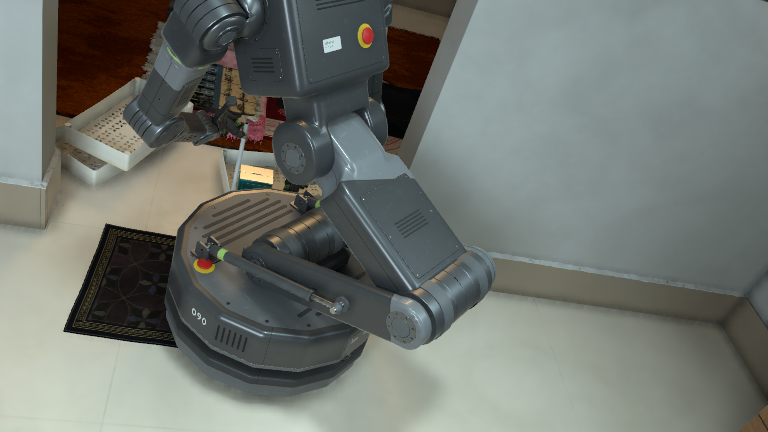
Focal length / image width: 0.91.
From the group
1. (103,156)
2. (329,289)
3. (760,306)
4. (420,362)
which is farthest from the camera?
(760,306)

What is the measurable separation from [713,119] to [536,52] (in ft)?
1.850

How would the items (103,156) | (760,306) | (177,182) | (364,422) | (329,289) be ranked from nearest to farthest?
(329,289) → (364,422) → (103,156) → (177,182) → (760,306)

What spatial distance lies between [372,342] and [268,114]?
105.4cm

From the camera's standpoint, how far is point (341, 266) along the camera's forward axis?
1.714m

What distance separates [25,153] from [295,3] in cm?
88.3

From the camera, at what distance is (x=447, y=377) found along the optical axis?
188.1 cm

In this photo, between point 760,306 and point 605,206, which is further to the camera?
point 760,306

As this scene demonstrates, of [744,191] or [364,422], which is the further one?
[744,191]

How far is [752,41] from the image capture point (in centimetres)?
172.6

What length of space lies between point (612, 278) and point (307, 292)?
1.198 m

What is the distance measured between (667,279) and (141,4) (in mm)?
2299

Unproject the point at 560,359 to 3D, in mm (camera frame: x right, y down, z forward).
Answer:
(521, 423, 2068)

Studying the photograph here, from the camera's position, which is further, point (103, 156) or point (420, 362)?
point (103, 156)

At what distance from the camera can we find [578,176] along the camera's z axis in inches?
76.83

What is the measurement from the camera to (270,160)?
2.327 metres

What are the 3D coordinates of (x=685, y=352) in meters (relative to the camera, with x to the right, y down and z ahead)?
(0.977, 0.442, 2.270)

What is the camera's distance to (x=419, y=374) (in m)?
1.860

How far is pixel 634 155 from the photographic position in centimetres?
192.4

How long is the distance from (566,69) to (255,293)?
92.2 centimetres

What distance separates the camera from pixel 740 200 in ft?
6.823

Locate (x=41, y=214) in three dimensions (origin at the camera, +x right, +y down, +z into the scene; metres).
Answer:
(-0.885, -0.004, 1.811)

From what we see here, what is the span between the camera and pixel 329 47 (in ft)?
4.313
